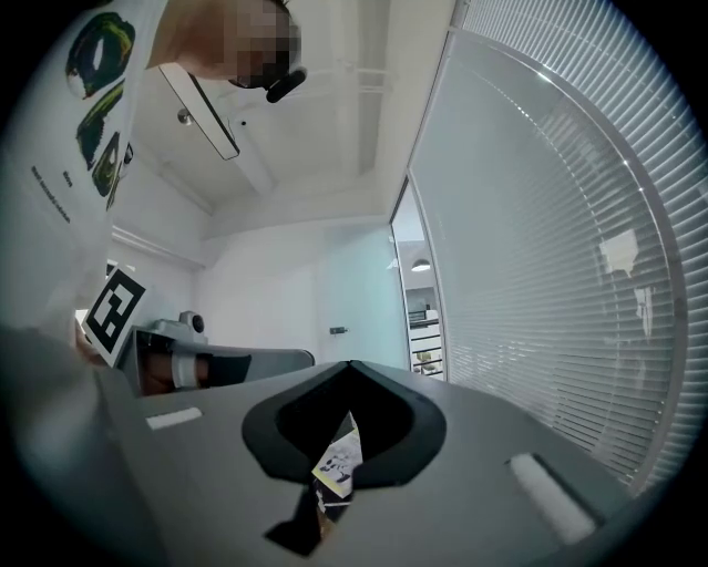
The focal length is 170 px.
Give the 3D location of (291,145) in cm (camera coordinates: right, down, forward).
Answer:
(-89.3, -197.7, 190.4)

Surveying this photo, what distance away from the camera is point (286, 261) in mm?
2101

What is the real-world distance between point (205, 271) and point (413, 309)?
13.615 ft

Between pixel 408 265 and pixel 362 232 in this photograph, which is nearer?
pixel 362 232

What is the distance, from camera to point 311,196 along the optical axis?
2.383 meters

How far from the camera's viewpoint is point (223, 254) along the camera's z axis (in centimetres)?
213.6

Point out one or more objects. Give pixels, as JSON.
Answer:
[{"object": "printed book", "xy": [336, 465]}]

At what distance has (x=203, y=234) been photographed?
7.288ft

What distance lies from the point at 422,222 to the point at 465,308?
744 millimetres

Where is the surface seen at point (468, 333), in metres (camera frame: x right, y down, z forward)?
(0.614, 0.274, 0.784)

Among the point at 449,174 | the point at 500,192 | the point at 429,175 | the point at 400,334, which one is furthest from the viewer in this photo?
the point at 400,334

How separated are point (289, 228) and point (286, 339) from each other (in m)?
1.490

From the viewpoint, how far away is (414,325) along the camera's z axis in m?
2.249

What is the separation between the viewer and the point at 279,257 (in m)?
2.115

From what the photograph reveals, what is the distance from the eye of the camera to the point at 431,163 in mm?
924

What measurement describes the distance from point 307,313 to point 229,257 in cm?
147.8

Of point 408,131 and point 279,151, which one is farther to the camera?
point 279,151

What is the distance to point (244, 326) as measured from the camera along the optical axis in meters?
1.941
